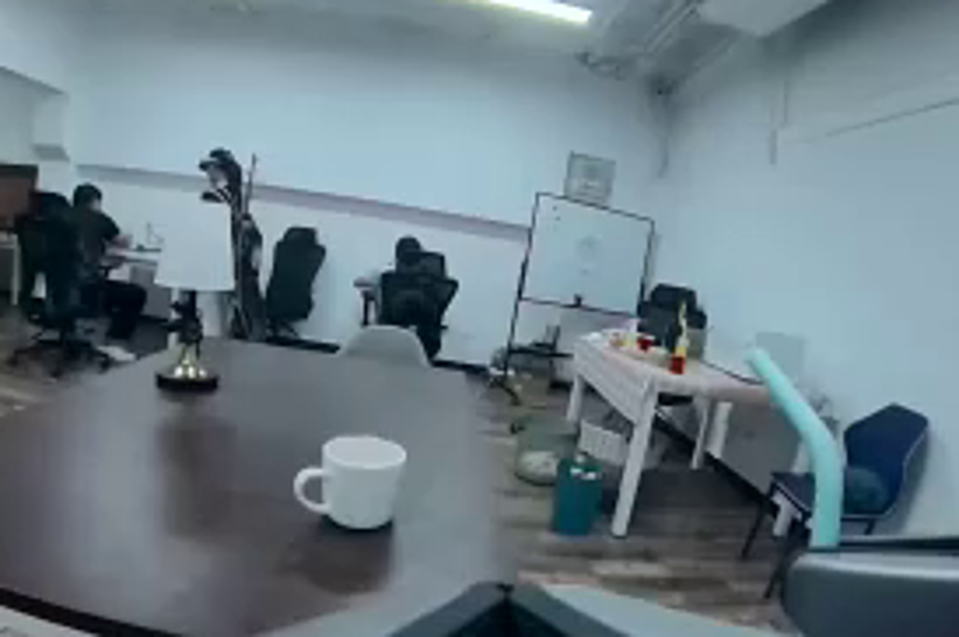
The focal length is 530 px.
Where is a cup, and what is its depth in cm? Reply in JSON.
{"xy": [362, 470], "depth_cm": 57.1}
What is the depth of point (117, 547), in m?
0.445
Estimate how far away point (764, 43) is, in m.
3.195
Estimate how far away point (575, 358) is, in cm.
291.7
